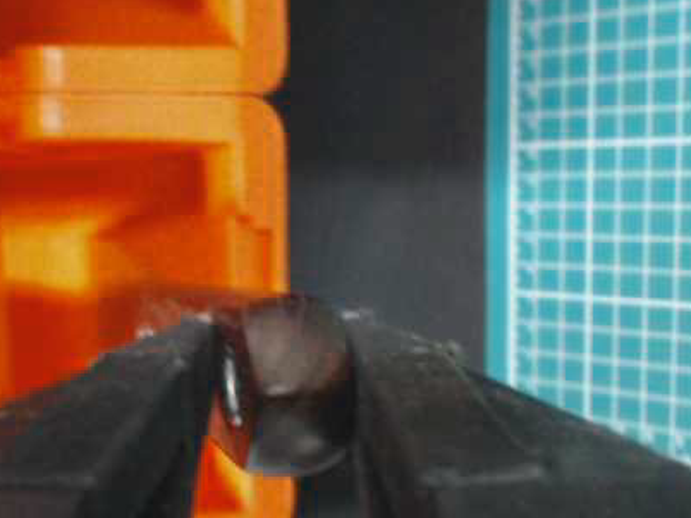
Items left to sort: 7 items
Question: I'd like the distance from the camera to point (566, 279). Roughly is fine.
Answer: The scene depth at point (566, 279) is 37 cm.

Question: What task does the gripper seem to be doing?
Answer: Moving a small item to or from a bin

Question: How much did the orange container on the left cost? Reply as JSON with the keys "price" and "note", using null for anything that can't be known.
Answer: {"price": null, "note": "The photo doesn't show what it cost."}

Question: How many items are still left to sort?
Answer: 7 items

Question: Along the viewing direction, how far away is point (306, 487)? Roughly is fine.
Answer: The camera is separated from point (306, 487) by 44 cm.

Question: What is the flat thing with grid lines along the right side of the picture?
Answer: A teal cutting mat

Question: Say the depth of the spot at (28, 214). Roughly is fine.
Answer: The spot at (28, 214) has a depth from the camera of 36 cm.

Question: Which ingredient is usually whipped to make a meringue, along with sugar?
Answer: Egg whites

